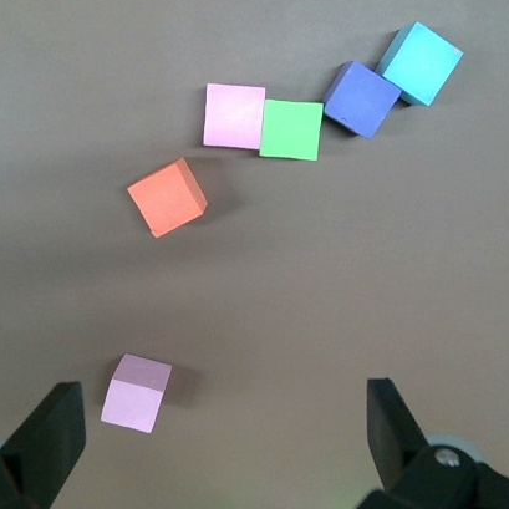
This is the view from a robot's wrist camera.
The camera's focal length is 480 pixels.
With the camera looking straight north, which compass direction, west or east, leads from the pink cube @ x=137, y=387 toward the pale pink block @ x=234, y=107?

East.

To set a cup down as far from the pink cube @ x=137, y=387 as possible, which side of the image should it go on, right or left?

Right.

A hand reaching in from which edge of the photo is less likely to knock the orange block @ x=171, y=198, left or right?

Right.

